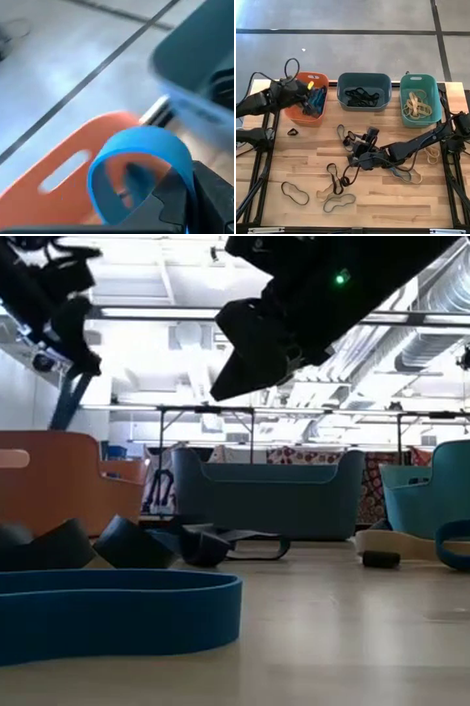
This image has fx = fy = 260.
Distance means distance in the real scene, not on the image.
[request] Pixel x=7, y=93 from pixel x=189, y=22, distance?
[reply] Around 215.9 cm.
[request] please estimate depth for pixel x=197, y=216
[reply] Around 8.2 cm.
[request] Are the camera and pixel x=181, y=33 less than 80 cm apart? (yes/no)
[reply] Yes.
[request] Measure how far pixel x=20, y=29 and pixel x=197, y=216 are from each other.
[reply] Around 318.9 cm.
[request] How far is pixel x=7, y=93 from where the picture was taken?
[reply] Around 227.4 cm.
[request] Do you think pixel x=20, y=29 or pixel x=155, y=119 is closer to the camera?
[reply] Pixel x=155, y=119.
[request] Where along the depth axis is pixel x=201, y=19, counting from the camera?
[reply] Around 35.4 cm.
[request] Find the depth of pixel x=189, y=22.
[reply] Around 34.1 cm.
